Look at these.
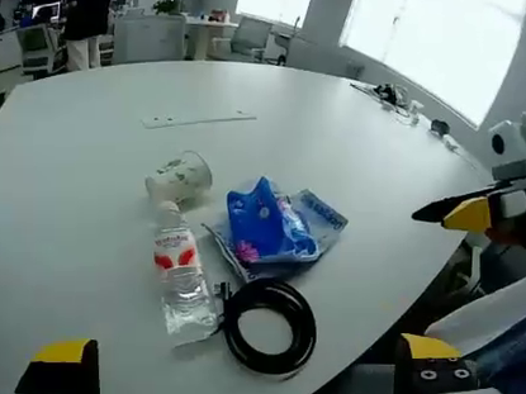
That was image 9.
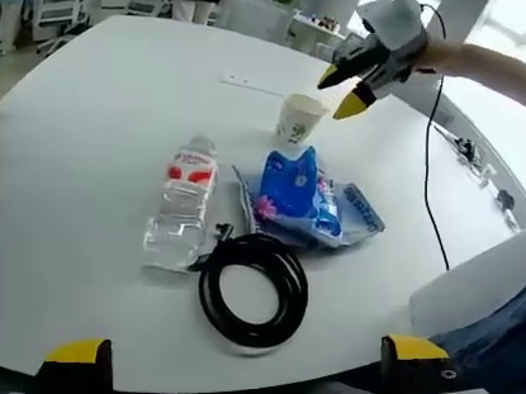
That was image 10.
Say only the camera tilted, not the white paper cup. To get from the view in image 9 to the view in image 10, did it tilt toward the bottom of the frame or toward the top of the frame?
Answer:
toward the bottom of the frame
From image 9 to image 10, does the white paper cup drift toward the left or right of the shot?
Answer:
right
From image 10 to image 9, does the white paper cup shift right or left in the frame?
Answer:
left
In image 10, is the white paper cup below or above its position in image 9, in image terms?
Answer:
above
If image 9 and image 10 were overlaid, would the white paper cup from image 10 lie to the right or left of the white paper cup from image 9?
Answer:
right
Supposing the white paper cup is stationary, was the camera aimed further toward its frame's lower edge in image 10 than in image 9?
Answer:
yes
